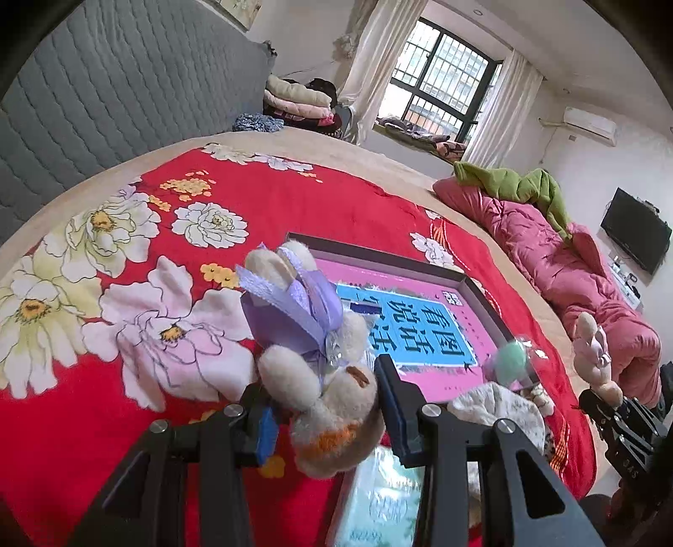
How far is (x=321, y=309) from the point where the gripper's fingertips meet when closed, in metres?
0.040

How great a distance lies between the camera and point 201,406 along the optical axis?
5.05 inches

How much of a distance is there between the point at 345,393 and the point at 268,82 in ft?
6.321

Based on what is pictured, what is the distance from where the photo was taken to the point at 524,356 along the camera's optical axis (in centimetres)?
23.5

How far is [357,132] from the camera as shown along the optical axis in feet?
7.153

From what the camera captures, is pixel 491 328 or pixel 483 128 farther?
pixel 483 128

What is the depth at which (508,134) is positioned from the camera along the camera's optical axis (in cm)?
213.4

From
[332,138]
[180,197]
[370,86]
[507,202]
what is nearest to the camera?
[180,197]

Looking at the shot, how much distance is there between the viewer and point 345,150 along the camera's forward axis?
1215 mm

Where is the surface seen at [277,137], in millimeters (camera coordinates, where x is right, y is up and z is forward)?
(-249, 695, 973)

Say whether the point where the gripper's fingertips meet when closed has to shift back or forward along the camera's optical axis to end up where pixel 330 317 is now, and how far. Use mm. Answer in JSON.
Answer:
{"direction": "back", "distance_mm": 25}

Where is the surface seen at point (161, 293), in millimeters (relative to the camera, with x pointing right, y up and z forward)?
(-160, 1, 201)

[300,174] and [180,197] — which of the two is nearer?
[180,197]

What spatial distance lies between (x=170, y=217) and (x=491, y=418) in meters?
0.390

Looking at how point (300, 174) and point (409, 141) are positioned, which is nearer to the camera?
point (300, 174)

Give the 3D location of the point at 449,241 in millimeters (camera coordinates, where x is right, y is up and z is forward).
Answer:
(287, 131, 584)

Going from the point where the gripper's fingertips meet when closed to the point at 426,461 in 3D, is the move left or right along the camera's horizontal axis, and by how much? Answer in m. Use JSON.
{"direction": "right", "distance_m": 0.028}

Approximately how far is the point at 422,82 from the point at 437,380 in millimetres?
3836

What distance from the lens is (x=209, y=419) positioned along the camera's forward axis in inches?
2.68

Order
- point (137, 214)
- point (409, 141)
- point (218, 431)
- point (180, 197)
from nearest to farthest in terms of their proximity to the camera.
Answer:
point (218, 431)
point (137, 214)
point (180, 197)
point (409, 141)

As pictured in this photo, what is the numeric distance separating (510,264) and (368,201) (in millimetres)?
581

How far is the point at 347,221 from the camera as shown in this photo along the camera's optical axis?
0.452m

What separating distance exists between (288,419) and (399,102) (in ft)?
12.530

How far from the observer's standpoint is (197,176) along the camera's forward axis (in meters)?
0.386

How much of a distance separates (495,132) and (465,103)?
905 millimetres

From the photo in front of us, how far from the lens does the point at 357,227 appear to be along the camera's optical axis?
1.470 feet

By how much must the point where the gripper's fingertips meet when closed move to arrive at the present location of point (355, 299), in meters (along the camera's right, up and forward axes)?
(0.025, 0.029, 0.163)
